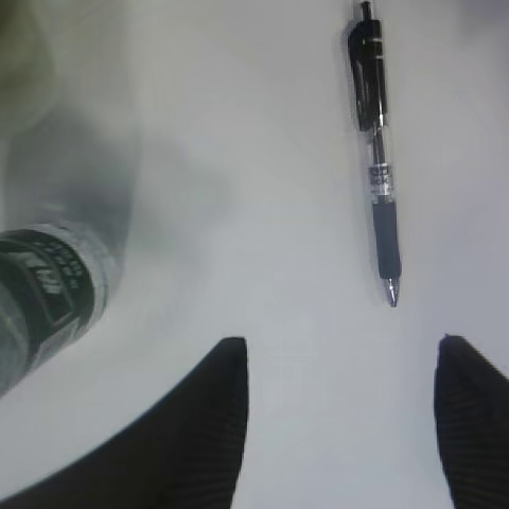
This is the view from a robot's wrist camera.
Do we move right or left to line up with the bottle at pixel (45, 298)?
left
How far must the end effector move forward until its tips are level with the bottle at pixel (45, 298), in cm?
7.8 cm
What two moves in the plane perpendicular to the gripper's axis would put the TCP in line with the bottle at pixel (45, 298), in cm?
11.2 cm to the left and 2.1 cm down
